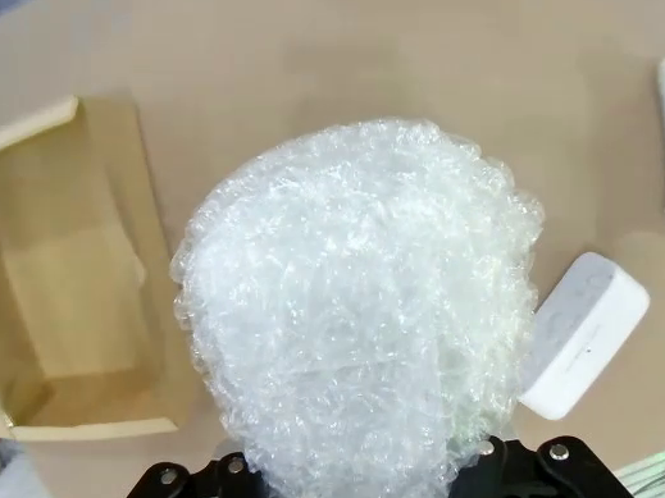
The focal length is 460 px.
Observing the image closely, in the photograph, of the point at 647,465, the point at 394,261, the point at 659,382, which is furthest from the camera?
the point at 647,465

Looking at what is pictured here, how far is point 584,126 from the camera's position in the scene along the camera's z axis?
345mm

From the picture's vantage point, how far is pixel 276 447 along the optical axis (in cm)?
9.3

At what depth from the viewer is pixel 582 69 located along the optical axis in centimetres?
33.3

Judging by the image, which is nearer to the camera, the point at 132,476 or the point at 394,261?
the point at 394,261

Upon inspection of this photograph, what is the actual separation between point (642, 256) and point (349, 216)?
409 millimetres

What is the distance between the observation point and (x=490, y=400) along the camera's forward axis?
0.091 meters

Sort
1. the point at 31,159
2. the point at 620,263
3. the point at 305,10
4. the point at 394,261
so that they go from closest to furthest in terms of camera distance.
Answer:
1. the point at 394,261
2. the point at 305,10
3. the point at 31,159
4. the point at 620,263

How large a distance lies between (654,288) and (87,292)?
1.759 feet

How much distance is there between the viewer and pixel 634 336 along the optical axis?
1.287ft

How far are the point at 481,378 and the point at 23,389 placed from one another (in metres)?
0.432

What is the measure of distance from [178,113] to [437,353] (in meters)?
0.324

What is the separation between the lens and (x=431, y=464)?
0.294 feet

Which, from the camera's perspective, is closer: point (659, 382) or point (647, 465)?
point (659, 382)

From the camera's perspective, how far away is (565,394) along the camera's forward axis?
32.8 cm

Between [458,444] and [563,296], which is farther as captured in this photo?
[563,296]

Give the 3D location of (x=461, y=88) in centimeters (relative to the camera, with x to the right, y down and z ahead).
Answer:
(10.0, -12.6, 34.1)

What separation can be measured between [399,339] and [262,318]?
26mm

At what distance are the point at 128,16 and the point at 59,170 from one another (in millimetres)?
143

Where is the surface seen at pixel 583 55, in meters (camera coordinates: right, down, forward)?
(0.209, -0.166, 0.330)

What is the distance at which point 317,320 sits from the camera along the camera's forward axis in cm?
8.5

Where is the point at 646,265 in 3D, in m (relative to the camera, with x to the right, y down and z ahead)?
(0.298, 0.014, 0.374)

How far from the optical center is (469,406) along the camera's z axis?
0.294ft
